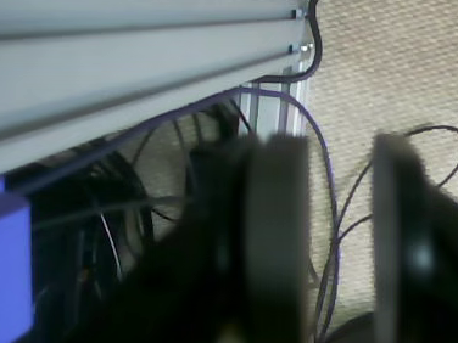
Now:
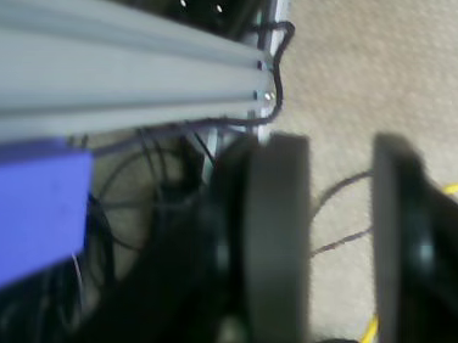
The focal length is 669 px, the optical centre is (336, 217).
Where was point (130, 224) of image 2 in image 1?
[167, 187]
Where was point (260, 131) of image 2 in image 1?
[296, 93]
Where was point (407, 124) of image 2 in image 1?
out of view
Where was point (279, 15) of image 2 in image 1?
out of view
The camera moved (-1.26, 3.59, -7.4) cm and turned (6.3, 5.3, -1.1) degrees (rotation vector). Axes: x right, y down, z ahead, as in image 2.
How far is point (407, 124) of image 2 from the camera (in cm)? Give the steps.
Match in image 1: out of view, so can't triangulate
Depth ~ 74.3 cm
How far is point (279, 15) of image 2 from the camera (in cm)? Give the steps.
Match in image 1: out of view, so can't triangulate
Depth ~ 69.8 cm
